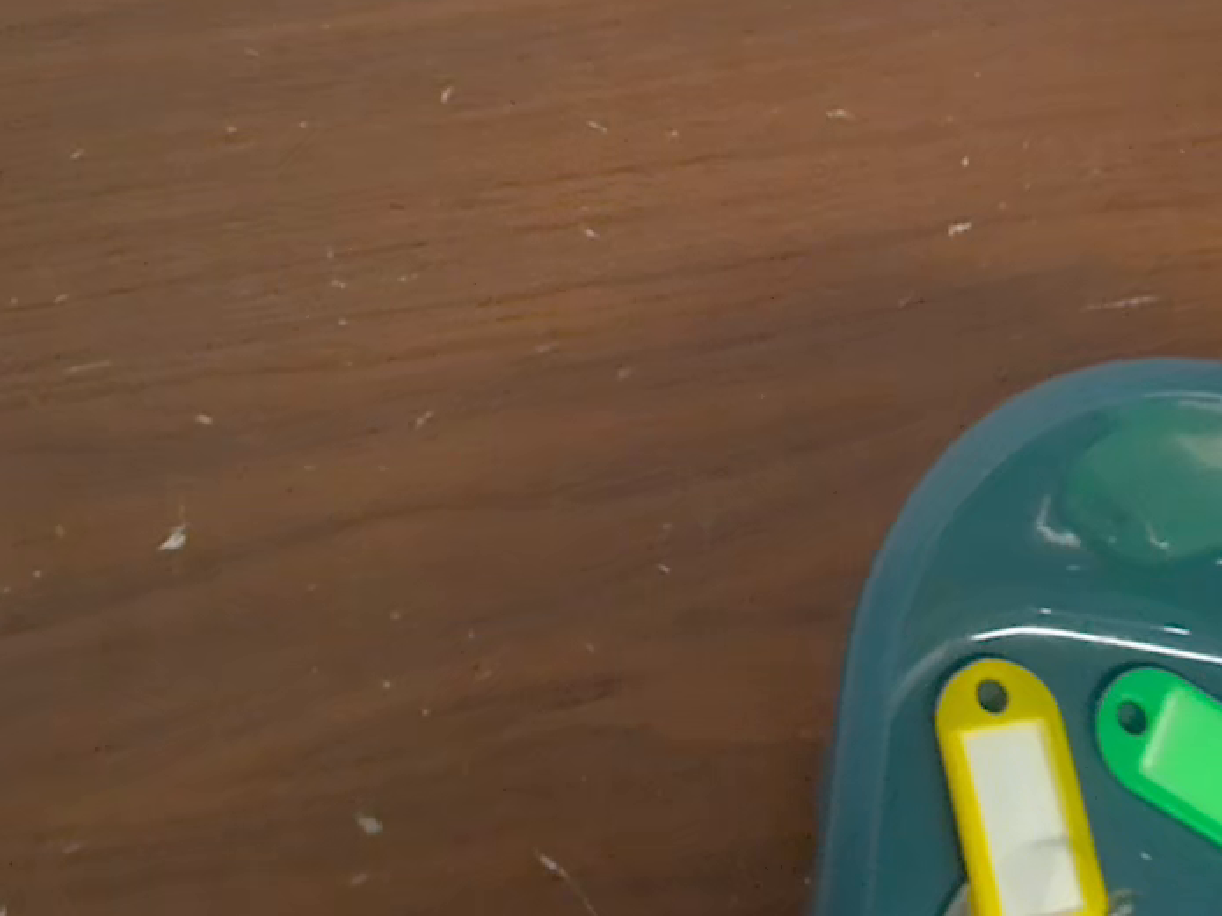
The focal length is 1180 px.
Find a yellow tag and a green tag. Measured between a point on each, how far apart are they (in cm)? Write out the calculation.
Yellow tag: pixel (1001, 726), depth: about 20.2 cm
Green tag: pixel (1189, 748), depth: about 20.6 cm
Offset across the image: about 3.4 cm
Depth offset = 20.6 - 20.2 = 0.4 cm
Straight-line distance = sqrt(offset across the image^2 + depth offset^2) = sqrt(3.4^2 + 0.4^2) = 3.4 cm
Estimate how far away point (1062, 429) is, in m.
0.173
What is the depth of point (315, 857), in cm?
17.8
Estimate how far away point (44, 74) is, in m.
0.208
